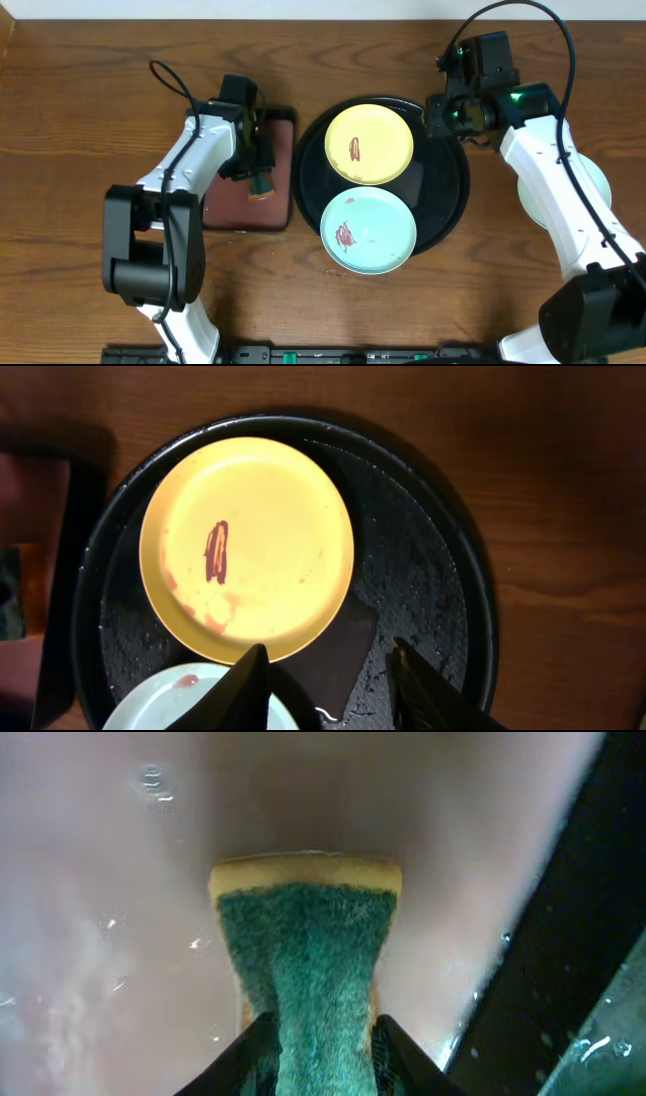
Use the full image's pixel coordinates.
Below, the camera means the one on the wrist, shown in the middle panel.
- the yellow plate located at <263, 538> L/R: left
